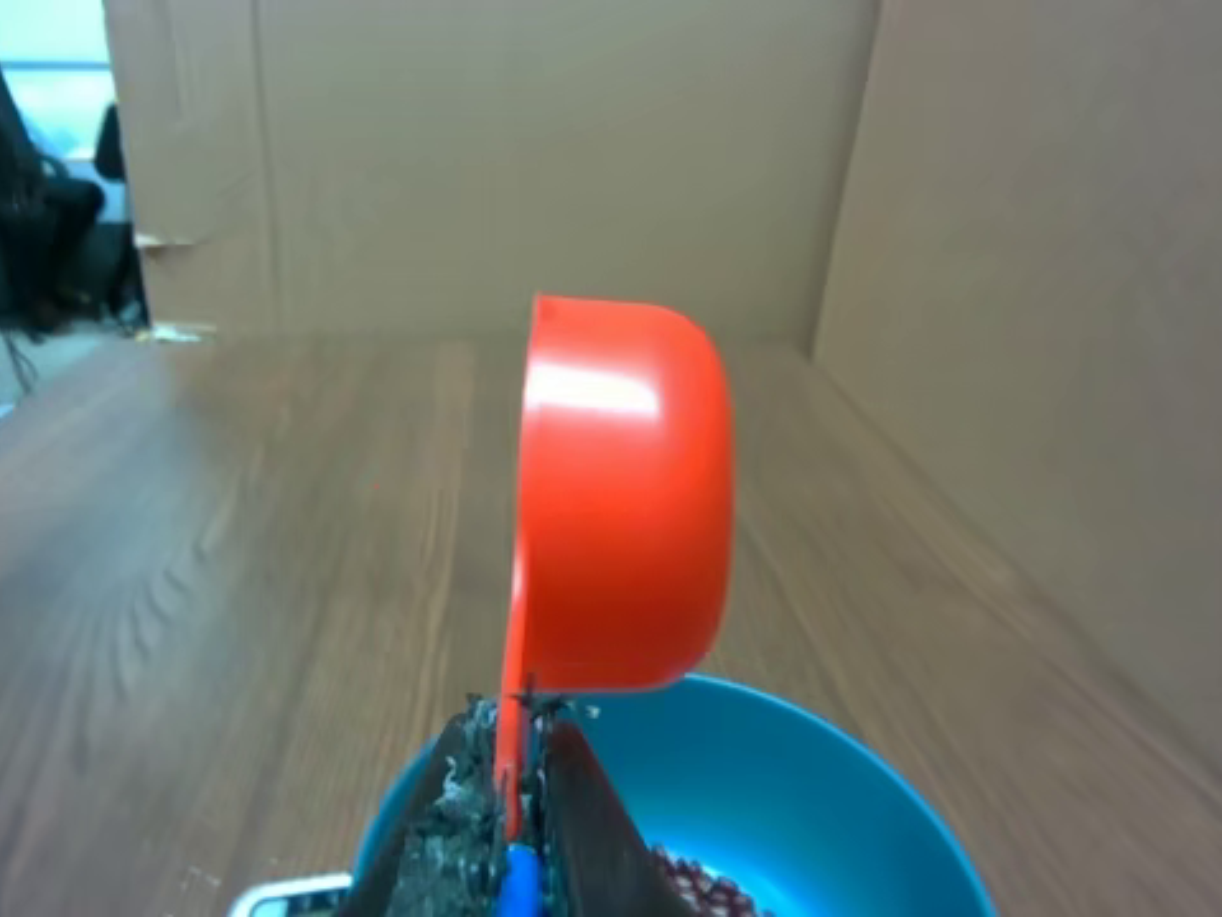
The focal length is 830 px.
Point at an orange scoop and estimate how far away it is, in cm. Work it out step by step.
Location: (625, 421)
Edge pixels: (515, 565), (723, 581)
Apparent size = √((723 − 515)² + (581 − 565)²) = 209 px
Actual size ≈ 2.9 cm
Distance from the camera = focal length × actual size / apparent size = 830 × 2.9 / 209 = 11.5 cm
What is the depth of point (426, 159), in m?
0.90
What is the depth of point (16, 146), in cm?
22.1
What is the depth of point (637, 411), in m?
0.11
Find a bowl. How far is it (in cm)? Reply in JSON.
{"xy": [754, 790], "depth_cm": 28.4}
